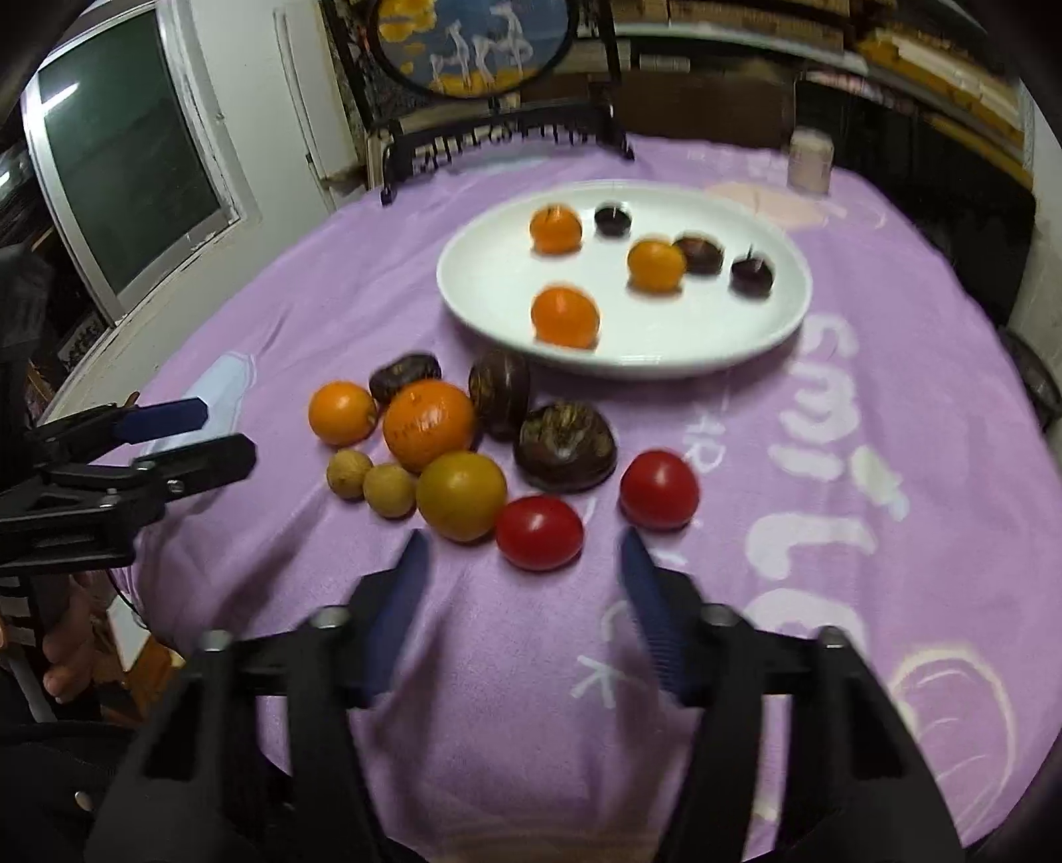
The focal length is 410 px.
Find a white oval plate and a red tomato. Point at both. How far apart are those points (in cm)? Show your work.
White oval plate: at (492, 277), depth: about 28.9 cm
Red tomato: at (536, 532), depth: about 14.4 cm
Offset across the image: about 15.5 cm
Depth offset = 28.9 - 14.4 = 14.5 cm
Distance = sqrt(offset across the image^2 + depth offset^2) = sqrt(15.5^2 + 14.5^2) = 21.2 cm
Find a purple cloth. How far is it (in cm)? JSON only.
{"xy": [532, 762], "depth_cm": 10.5}
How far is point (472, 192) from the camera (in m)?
0.47
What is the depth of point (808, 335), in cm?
21.4
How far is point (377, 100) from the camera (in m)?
1.17
